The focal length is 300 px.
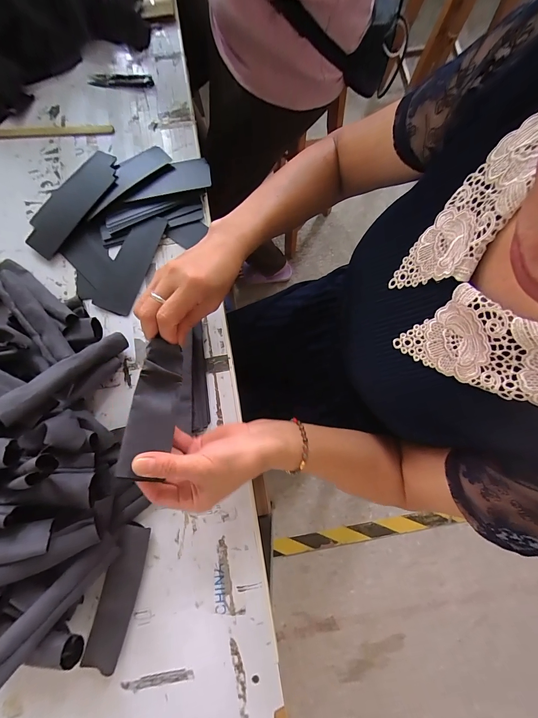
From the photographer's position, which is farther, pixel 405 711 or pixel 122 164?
pixel 405 711

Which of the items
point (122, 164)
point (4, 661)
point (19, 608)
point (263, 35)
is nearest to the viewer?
point (4, 661)

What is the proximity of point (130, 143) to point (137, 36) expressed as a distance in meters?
0.18

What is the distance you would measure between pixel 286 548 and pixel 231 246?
3.518 ft

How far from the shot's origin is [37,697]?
34.0cm

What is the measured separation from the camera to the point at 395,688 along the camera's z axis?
3.324 feet

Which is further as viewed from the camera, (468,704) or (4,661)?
(468,704)

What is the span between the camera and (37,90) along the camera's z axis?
1.552ft

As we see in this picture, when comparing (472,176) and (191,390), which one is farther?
(191,390)

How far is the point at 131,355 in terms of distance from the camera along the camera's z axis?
41.0cm

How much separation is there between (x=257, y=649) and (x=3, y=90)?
2.720 feet

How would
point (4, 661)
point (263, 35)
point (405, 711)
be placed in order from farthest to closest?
point (405, 711) → point (263, 35) → point (4, 661)

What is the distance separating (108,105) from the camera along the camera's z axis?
0.46m

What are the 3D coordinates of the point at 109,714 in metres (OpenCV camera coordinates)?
(-0.175, 0.391, 0.335)

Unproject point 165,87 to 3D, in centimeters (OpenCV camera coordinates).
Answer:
(-16.7, -43.6, 48.9)

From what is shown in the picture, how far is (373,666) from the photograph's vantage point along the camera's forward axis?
100.7cm

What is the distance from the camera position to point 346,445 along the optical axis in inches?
14.25

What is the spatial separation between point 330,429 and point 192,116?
519 mm

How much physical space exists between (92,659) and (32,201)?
1.944 feet

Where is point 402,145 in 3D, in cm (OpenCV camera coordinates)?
(13.5, -21.6, 30.7)

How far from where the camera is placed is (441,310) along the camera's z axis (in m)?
0.24

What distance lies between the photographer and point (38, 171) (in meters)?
0.46

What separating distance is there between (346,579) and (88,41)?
1499 millimetres
